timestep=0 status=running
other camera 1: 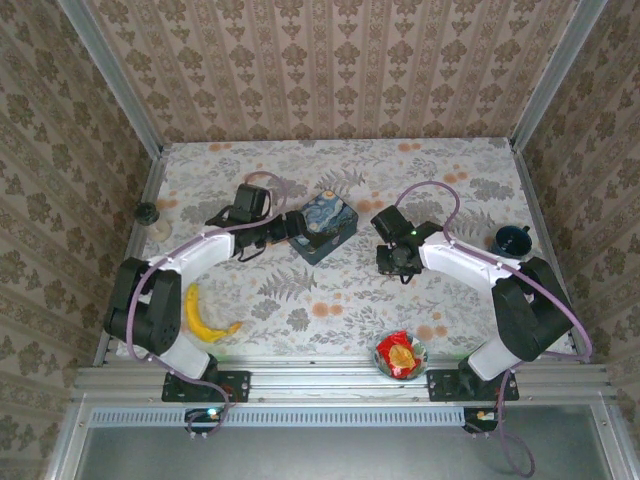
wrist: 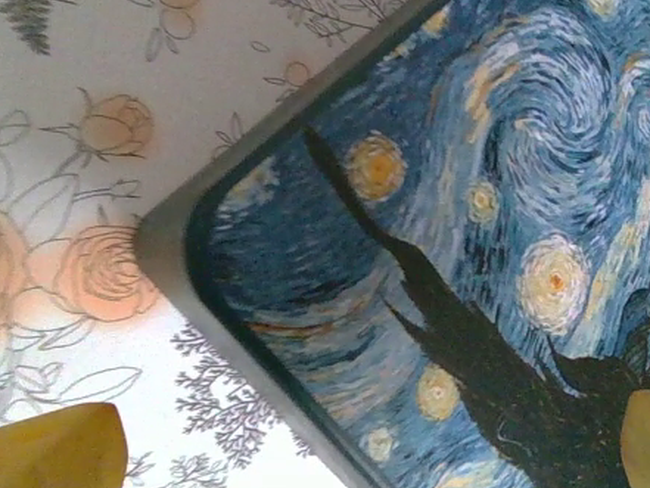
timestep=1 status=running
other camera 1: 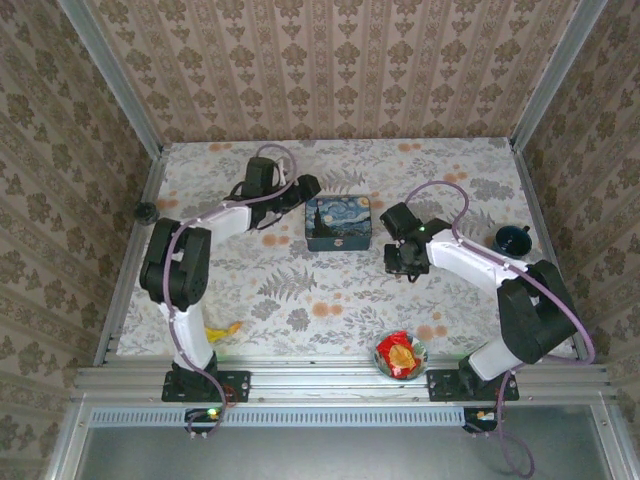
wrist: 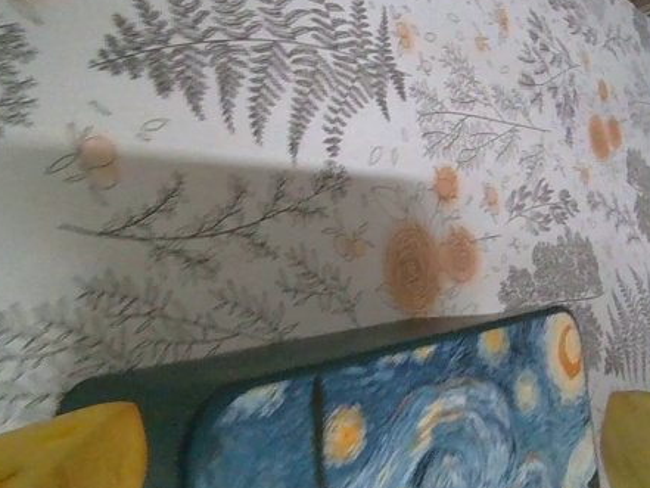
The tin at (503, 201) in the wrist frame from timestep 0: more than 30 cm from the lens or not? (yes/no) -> No.
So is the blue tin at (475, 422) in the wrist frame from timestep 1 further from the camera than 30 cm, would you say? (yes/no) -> No.
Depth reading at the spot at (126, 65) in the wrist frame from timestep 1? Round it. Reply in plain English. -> Roughly 19 cm from the viewpoint.
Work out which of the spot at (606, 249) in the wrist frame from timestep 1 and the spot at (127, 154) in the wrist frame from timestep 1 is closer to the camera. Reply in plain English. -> The nearer one is the spot at (127, 154) in the wrist frame from timestep 1.
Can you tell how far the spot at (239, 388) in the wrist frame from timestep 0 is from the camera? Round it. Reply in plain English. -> Around 18 cm.
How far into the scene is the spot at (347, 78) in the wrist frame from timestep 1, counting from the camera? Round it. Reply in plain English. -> 26 cm or so.
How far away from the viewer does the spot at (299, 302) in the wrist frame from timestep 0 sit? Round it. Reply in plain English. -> 10 cm from the camera.
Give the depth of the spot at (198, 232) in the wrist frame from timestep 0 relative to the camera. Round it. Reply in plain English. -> That's 10 cm.
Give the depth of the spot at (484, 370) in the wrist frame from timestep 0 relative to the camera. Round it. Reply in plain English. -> It's roughly 12 cm from the lens.
